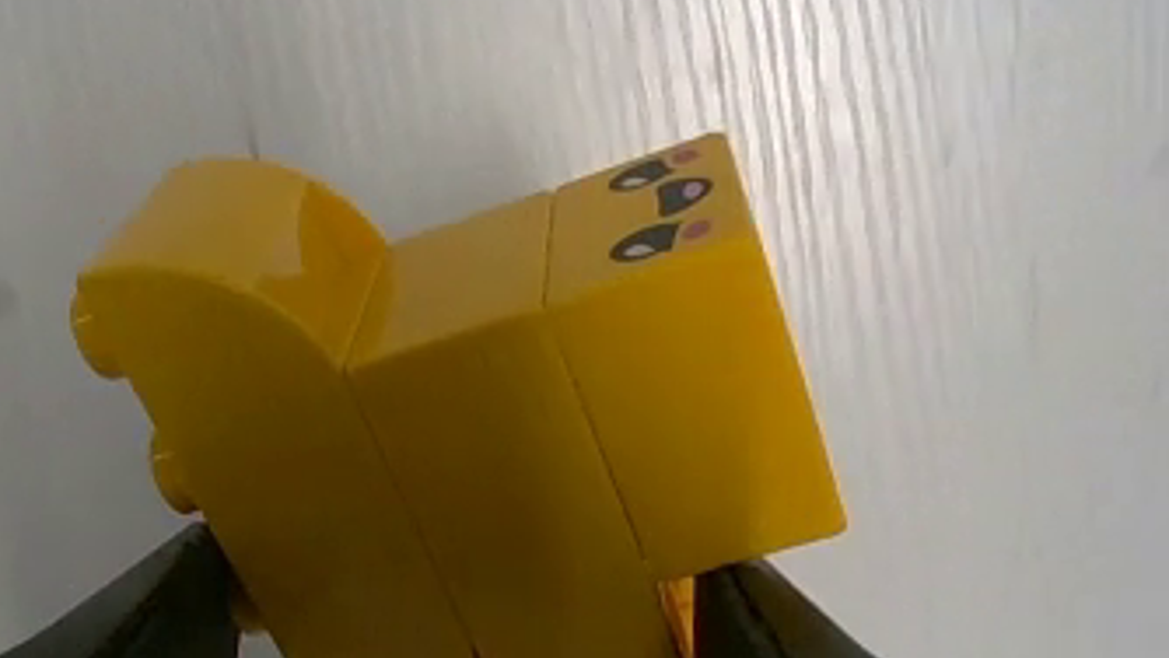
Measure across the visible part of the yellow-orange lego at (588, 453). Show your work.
Real size: about 5.7 cm
Edge pixels: (229, 559), (807, 390)
Apparent size = sqrt((807 - 229)^2 + (559 - 390)^2) = 602 px
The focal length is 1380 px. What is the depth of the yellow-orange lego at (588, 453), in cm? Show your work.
Distance from the camera = focal length * real size / apparent size = 1380 * 5.7 / 602 = 13.1 cm
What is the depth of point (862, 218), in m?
0.24
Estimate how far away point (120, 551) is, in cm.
25.3
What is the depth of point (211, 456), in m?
0.13
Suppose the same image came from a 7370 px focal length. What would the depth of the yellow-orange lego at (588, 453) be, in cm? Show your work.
Distance from the camera = focal length * real size / apparent size = 7370 * 5.7 / 602 = 69.8 cm
